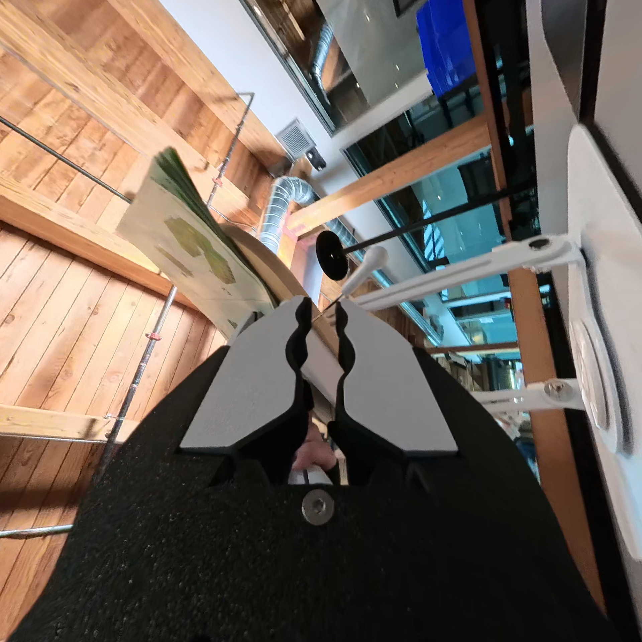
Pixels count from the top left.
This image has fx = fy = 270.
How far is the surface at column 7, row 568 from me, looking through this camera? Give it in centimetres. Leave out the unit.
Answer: 163.4
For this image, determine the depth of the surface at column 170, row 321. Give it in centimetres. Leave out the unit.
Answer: 258.5
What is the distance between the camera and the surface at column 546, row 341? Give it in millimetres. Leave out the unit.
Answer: 328
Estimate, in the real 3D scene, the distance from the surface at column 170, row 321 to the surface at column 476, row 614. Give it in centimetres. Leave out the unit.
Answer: 294.0
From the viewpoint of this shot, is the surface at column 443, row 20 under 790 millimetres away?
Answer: No.
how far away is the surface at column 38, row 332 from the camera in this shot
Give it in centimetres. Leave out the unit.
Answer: 189.4
